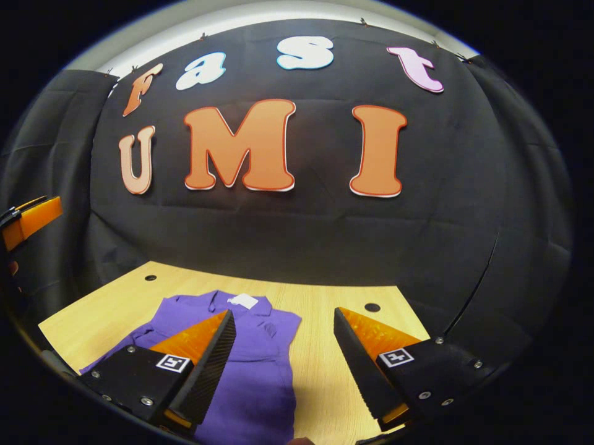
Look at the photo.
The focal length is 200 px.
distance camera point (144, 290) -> About 53.3cm.
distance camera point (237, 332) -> About 41.8cm.
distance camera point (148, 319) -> About 39.0cm.
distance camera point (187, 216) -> About 63.8cm.
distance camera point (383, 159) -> About 49.8cm.
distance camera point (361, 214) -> About 57.9cm.
